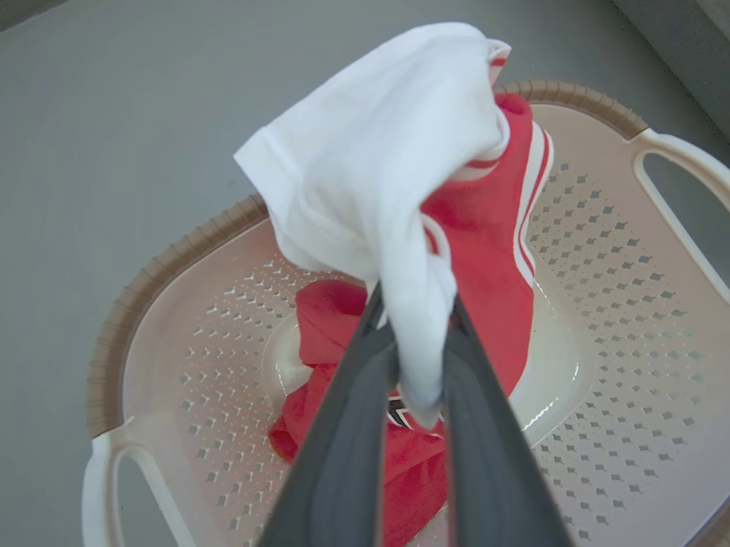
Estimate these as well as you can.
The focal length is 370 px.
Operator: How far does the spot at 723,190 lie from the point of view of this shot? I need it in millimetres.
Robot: Around 137 mm.
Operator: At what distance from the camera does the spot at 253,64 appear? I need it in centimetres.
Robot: 30 cm from the camera.
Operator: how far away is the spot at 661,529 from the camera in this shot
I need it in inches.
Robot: Maybe 5 in.
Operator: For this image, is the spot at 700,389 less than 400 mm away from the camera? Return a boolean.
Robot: true
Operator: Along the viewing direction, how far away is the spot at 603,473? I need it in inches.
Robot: Around 7 in.
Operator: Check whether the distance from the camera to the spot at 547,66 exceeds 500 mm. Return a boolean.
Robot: false
